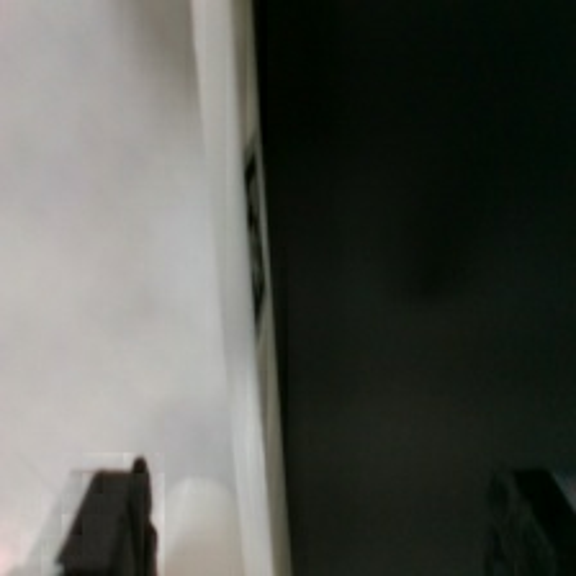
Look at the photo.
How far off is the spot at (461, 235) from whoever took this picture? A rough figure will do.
about 4 in
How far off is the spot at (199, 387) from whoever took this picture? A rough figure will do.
about 4 in
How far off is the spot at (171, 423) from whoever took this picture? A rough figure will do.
about 5 in
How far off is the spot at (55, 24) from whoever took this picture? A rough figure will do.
about 4 in
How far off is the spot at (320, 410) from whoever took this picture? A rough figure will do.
about 5 in
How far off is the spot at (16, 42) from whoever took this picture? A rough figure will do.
about 4 in
